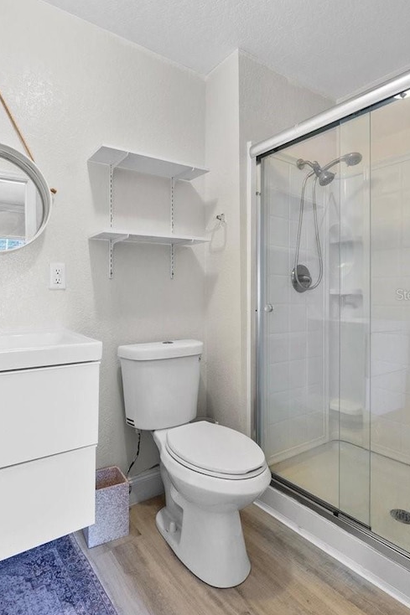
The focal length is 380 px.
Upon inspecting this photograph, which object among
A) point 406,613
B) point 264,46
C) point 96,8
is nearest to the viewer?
point 406,613

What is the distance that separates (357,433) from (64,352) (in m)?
1.30

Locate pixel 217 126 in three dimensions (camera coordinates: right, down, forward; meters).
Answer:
(0.07, -1.01, 2.05)

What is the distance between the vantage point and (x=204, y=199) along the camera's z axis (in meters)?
2.14

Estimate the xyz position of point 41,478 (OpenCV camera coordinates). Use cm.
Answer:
(-52, 54, 120)

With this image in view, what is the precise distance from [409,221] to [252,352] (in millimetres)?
937

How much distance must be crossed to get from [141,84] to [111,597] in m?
2.22

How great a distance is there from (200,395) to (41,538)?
110 centimetres

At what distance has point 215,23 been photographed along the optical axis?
1.73 metres

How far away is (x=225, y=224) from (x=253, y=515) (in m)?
1.46

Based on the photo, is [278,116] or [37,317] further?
[278,116]

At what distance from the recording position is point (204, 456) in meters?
1.44

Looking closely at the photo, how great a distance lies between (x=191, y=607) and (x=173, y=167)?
1.79m

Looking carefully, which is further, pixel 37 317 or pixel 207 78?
pixel 207 78

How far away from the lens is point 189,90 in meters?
2.06

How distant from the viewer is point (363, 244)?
165 cm

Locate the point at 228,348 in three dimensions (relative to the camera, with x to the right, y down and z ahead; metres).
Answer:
(0.12, 0.21, 2.02)

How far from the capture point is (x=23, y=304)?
155cm

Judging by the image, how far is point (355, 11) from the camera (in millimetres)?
1678

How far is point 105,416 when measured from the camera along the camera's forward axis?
5.95 ft

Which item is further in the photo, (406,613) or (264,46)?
(264,46)

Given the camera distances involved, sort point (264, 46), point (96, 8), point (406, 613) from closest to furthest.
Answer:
point (406, 613)
point (96, 8)
point (264, 46)

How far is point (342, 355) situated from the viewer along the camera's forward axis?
176 centimetres
